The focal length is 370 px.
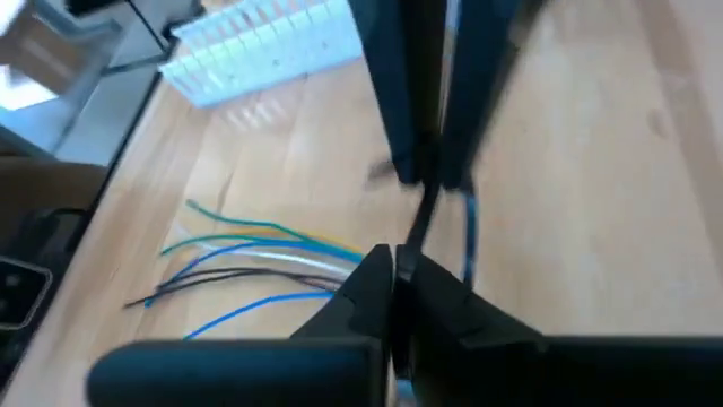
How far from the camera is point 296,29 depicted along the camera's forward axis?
26.0cm

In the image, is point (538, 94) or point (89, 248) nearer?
point (538, 94)

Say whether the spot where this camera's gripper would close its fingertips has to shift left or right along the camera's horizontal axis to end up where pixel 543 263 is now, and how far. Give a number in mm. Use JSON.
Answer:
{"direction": "right", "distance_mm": 75}

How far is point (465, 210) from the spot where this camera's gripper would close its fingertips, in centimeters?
9.8

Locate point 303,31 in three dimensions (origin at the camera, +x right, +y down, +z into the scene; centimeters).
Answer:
(-4.0, -12.4, 26.1)

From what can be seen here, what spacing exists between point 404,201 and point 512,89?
9.4 cm

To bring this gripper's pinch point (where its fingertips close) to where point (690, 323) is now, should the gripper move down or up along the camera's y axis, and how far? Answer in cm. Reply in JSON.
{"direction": "down", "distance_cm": 2.8}

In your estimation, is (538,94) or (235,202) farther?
(235,202)

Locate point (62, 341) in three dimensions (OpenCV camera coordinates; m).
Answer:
(-0.210, 0.099, 0.256)

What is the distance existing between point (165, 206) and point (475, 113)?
271mm

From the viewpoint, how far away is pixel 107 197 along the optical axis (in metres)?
0.313

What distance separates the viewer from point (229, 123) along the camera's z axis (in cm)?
30.1

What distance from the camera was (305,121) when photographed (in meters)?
0.270

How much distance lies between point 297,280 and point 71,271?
207mm

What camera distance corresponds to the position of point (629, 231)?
16.1cm

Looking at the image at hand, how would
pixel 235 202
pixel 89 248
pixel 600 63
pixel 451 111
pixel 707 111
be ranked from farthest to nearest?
pixel 89 248 → pixel 235 202 → pixel 600 63 → pixel 707 111 → pixel 451 111

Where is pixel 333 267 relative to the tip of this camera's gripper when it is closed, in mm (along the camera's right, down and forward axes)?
(-25, 18, 98)

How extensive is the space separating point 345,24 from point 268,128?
0.095 meters

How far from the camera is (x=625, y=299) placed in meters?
0.150

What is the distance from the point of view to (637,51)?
0.199 m

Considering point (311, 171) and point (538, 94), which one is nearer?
point (538, 94)

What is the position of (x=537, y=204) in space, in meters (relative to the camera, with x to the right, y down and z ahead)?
(0.089, 0.000, 0.182)

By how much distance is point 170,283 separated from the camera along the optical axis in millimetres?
245

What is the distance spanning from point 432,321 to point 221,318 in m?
0.183

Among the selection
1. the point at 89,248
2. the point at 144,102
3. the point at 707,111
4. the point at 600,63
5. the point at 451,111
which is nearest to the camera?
the point at 451,111

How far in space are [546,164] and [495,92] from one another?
134 millimetres

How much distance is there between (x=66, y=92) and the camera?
204.3 cm
